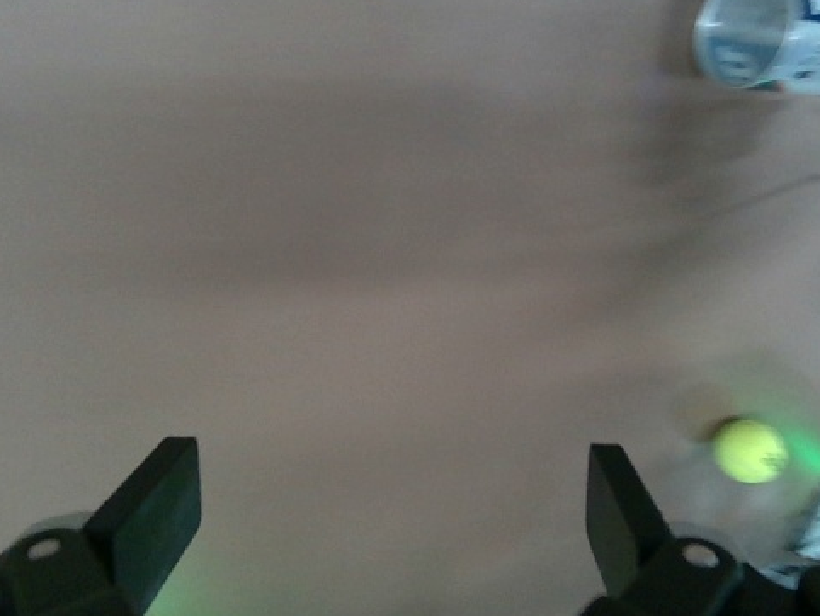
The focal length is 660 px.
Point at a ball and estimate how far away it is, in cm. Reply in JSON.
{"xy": [749, 448], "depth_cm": 70.0}
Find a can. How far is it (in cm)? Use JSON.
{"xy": [773, 28], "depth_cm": 40.0}
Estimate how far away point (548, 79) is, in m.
0.429
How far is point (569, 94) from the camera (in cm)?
44.0
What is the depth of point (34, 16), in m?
0.311
